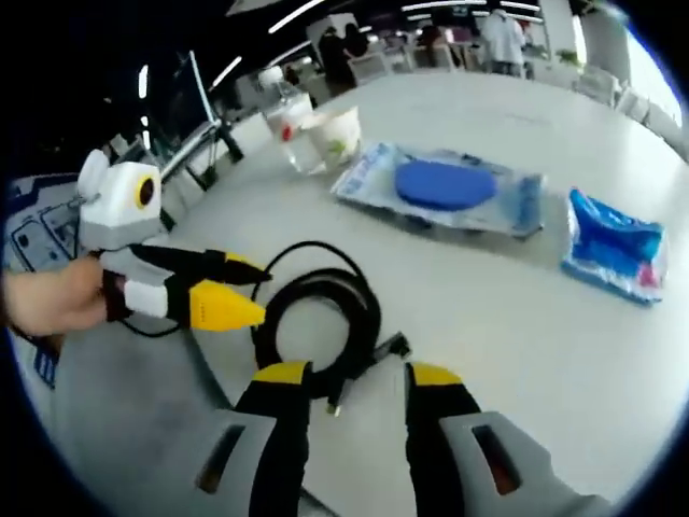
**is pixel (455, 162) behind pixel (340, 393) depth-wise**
yep

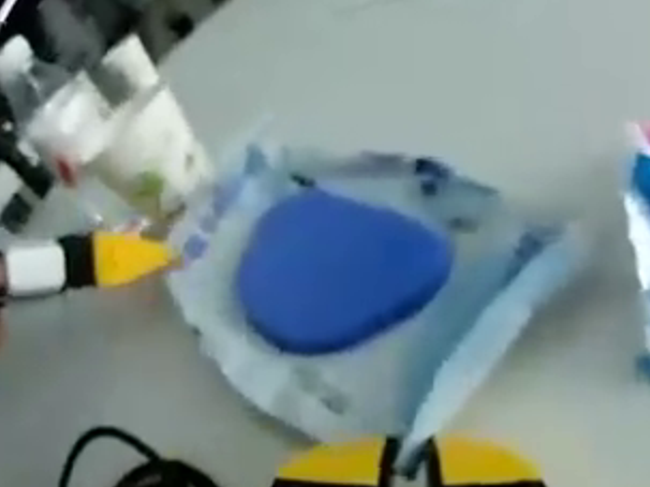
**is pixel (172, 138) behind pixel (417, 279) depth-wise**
yep

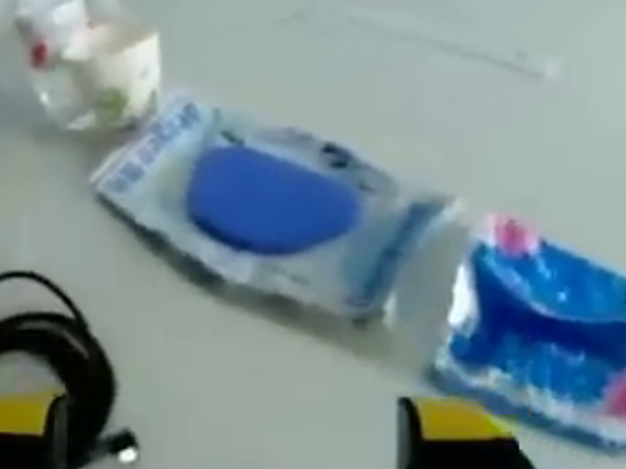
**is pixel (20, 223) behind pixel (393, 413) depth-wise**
yep

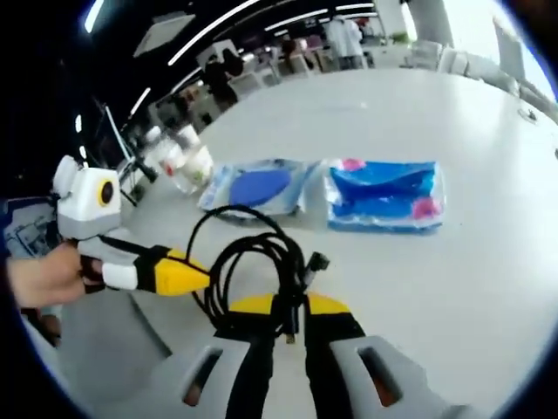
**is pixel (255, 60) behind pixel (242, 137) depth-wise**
yep

